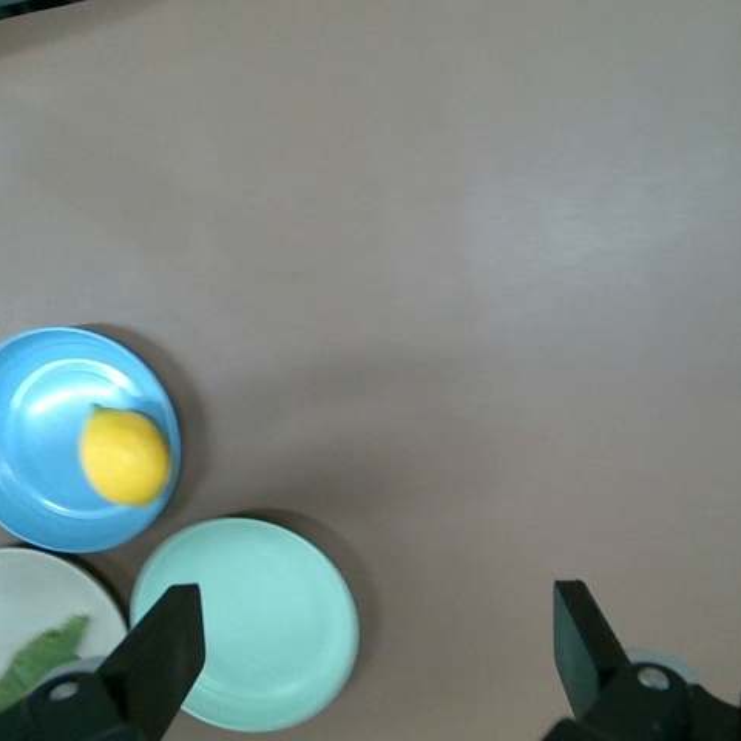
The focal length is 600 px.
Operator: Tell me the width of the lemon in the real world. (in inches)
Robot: approx. 2.7 inches
